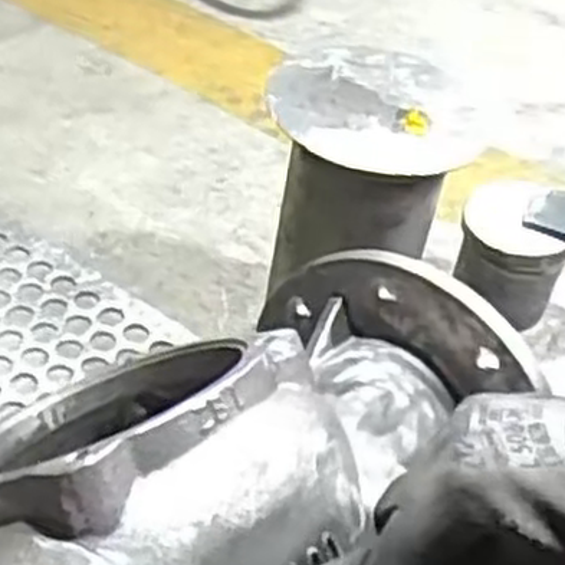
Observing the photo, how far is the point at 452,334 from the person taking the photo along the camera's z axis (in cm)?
56.8

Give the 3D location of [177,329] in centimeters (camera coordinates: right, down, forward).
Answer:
(-8.4, 3.8, 81.9)

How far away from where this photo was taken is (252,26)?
3.884 ft

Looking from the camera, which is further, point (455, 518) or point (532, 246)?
point (532, 246)

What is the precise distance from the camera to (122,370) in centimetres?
55.6

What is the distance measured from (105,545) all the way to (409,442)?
0.183 metres

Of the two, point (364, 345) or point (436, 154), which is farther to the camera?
point (436, 154)

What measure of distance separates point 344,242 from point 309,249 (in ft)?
0.092

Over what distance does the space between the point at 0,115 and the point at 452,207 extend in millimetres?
451

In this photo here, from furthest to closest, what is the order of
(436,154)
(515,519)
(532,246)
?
(532,246)
(436,154)
(515,519)

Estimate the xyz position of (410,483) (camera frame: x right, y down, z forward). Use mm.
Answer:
(49, 77, 397)

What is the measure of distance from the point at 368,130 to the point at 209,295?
9.31 inches

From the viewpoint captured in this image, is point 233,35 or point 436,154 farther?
point 233,35

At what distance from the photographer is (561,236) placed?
0.809m

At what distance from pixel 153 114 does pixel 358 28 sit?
1.057 ft

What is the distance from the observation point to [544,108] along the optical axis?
1.118 metres

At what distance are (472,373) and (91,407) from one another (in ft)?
0.689

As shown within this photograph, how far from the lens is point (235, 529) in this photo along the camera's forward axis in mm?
407

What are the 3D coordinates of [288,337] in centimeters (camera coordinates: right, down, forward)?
(0.3, 2.5, 48.2)

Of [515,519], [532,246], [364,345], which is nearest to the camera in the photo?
[515,519]

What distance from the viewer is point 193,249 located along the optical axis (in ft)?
2.910

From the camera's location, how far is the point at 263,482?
0.419 m

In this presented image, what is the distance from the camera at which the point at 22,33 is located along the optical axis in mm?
1102
